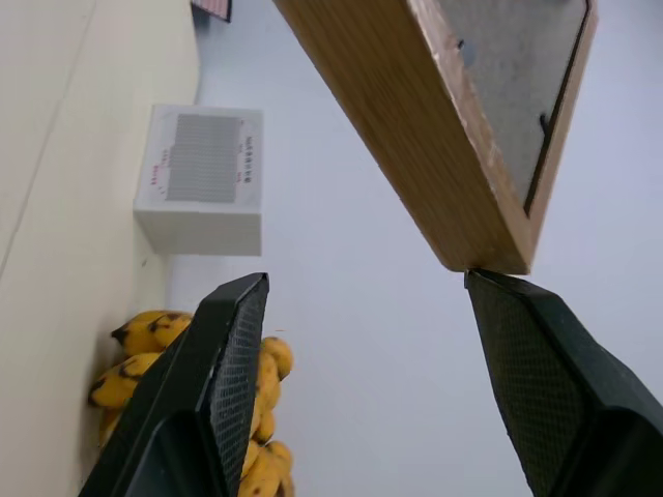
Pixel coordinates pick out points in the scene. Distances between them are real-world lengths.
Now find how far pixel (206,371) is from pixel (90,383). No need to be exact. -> 31 cm.
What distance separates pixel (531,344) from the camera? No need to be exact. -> 7 cm.
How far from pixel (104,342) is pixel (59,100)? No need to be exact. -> 20 cm.
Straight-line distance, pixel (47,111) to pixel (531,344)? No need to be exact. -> 28 cm.
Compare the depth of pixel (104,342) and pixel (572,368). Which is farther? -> Pixel (104,342).
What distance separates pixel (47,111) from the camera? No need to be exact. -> 24 cm.
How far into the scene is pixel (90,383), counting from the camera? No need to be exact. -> 31 cm.
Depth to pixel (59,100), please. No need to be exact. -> 26 cm.
